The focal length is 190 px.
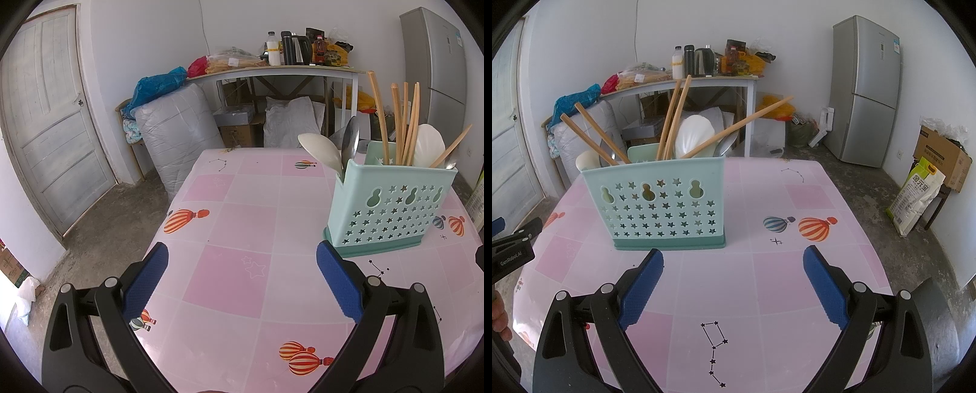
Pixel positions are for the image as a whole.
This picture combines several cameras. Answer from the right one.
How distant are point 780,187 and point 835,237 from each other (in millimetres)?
174

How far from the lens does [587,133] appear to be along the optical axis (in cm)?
77.8

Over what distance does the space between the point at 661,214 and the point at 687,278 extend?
0.299 ft

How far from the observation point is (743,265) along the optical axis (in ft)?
0.821

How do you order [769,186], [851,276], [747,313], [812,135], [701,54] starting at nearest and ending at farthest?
[747,313]
[851,276]
[769,186]
[701,54]
[812,135]

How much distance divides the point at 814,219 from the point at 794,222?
43 mm

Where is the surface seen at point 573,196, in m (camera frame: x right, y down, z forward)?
(-0.422, -0.009, 0.364)

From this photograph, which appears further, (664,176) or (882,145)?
(882,145)

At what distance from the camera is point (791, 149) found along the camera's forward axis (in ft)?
6.155

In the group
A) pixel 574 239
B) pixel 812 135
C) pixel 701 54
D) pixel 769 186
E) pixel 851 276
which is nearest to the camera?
pixel 851 276

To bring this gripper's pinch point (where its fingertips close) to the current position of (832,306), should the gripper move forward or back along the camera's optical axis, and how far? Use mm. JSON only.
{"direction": "back", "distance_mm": 66}

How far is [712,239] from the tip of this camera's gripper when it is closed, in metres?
0.142

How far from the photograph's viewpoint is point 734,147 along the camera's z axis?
5.262 ft

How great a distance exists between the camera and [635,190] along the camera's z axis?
202 mm

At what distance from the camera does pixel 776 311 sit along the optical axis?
7.54 inches

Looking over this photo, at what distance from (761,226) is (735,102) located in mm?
1845

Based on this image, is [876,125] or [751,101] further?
[876,125]

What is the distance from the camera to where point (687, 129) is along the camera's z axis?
0.216 meters

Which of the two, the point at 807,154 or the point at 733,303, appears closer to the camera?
the point at 733,303

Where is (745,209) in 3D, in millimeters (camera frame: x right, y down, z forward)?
(26, 19, 348)

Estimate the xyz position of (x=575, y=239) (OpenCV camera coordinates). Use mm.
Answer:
(-296, 75, 257)

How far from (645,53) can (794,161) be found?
2.563 m

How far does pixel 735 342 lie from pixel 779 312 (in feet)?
0.211

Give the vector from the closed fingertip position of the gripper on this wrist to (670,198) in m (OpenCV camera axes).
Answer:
(-0.074, -0.038, 0.086)

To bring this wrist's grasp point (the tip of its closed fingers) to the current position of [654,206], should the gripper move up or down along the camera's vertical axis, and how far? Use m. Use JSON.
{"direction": "up", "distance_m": 0.029}

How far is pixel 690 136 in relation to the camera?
8.42 inches

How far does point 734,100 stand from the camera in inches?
70.16
